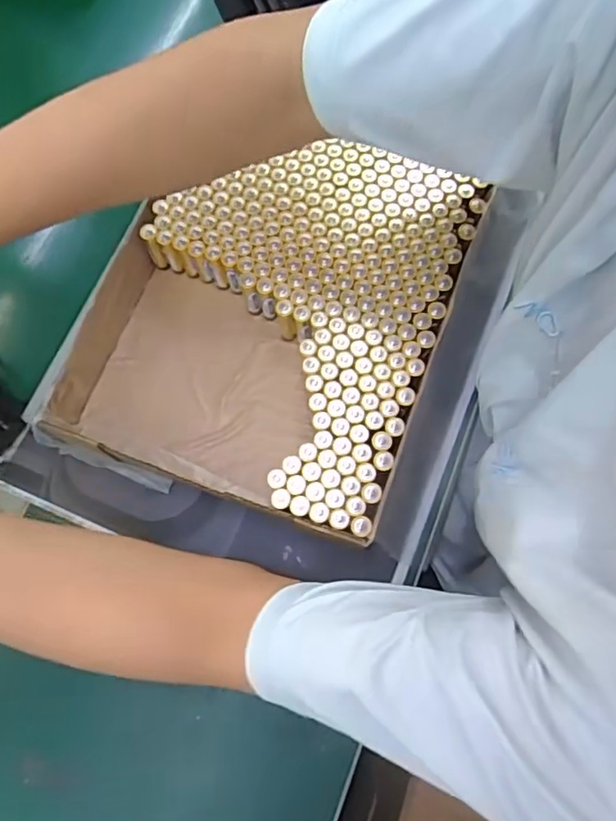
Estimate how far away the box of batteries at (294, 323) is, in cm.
46.5
